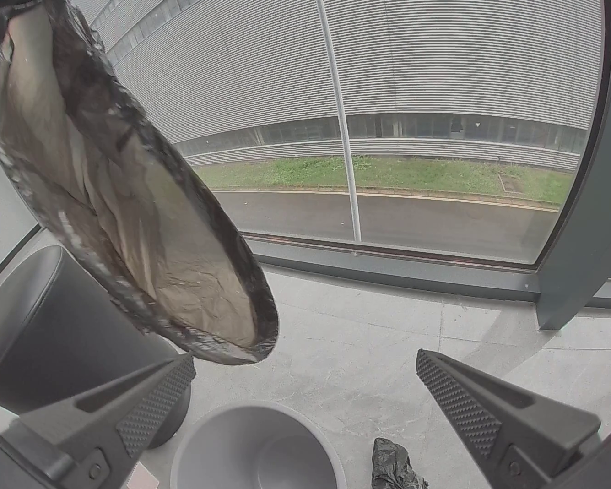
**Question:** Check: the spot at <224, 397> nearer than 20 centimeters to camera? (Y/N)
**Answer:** N

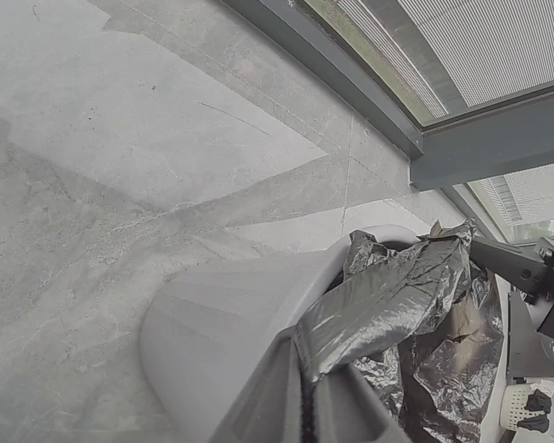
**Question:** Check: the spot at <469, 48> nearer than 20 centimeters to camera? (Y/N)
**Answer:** N

